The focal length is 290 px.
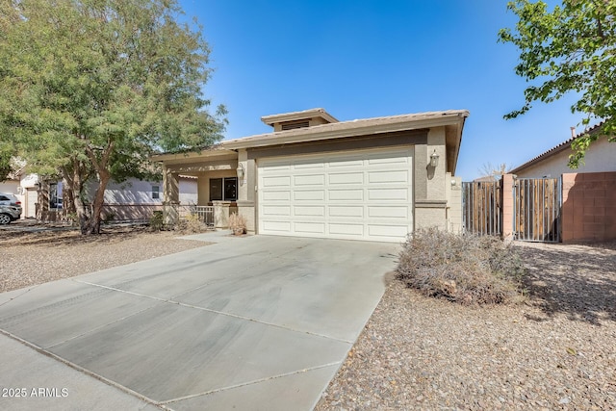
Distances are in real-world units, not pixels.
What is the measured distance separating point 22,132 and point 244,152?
6.12 meters

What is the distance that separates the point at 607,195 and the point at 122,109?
14.6 metres

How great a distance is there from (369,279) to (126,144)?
8.96 m

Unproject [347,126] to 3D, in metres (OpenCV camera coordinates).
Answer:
(1.17, -2.31, 8.58)

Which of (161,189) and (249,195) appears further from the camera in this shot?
(161,189)

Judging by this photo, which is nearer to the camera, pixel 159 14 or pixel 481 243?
pixel 481 243

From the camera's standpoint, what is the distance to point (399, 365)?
8.41ft

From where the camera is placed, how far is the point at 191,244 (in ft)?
29.3

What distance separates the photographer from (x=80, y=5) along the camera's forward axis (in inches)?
389

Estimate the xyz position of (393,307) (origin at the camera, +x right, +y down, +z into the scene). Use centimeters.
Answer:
(112, 134, 384)

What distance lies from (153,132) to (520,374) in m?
11.2

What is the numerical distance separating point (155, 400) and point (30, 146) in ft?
30.6

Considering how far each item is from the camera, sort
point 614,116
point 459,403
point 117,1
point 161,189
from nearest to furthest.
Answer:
point 459,403
point 614,116
point 117,1
point 161,189

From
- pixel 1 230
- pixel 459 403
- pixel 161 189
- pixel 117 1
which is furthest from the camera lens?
pixel 161 189

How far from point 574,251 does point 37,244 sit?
52.9ft

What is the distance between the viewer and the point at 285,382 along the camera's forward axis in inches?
92.3

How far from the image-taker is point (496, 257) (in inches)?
177

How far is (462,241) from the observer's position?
15.6ft

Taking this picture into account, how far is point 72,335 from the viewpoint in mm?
3205

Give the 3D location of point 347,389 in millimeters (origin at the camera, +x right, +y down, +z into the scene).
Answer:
(310, 1428, 2279)

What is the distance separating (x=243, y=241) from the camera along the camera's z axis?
912 centimetres

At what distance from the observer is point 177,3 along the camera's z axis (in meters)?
11.5
